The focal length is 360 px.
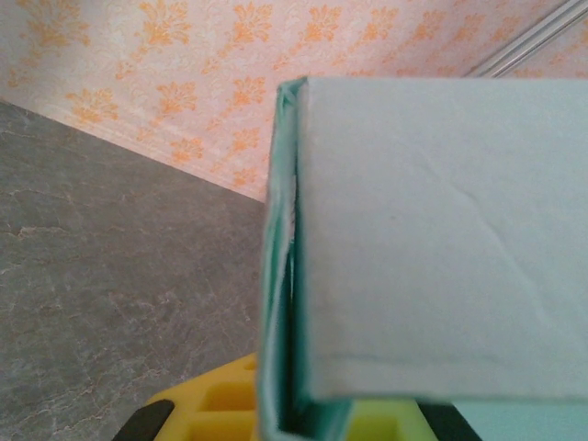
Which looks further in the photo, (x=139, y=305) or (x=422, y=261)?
(x=139, y=305)

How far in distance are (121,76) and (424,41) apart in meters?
0.444

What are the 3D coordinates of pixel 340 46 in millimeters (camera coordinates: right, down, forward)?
(69, -238, 490)

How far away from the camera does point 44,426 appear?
22.3 cm

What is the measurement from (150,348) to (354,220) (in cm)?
30.3

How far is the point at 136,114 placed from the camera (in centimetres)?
43.2

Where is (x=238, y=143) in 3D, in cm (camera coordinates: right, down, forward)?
(-8.0, -12.1, 56.3)

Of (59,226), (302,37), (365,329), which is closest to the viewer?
(365,329)

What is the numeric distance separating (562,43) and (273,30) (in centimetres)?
51.3

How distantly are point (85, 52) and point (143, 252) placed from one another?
8.04 inches

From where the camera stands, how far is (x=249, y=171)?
0.637m

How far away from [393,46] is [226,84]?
0.263m

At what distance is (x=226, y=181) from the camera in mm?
629

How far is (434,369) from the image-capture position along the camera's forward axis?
5.8cm

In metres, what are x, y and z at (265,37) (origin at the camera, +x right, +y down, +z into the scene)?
(-0.029, -0.218, 0.425)

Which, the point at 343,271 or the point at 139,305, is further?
the point at 139,305

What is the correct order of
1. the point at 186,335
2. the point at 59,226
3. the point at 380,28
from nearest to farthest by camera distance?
the point at 59,226, the point at 186,335, the point at 380,28

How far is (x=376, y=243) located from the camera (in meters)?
0.070

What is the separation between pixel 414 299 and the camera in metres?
0.065

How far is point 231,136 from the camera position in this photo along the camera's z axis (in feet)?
1.780

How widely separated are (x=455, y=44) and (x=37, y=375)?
694mm

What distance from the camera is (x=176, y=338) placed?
35.0 cm

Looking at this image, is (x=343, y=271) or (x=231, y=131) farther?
(x=231, y=131)
